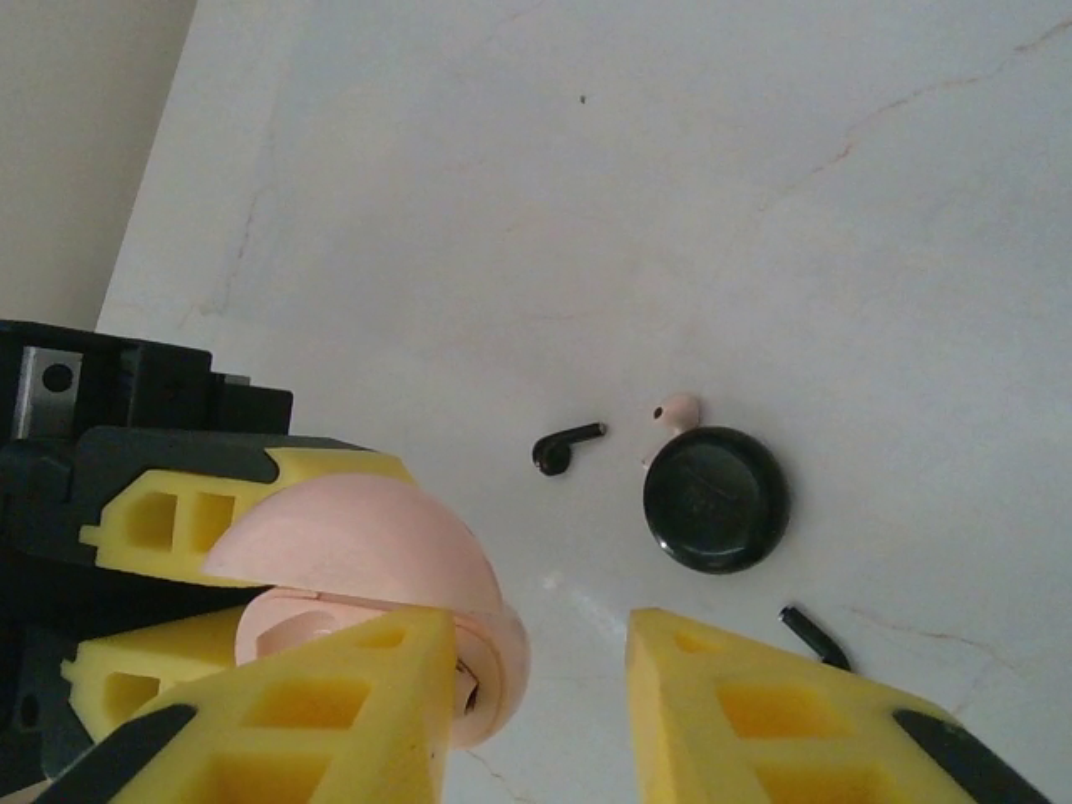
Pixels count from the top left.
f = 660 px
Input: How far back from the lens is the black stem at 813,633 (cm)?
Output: 20.7 cm or so.
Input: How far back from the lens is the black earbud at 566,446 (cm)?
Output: 27.0 cm or so.
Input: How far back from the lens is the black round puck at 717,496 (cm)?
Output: 21.4 cm or so.
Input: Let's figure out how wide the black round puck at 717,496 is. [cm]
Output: Just about 4.7 cm.
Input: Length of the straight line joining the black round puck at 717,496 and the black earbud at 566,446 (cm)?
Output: I'd say 7.3 cm.
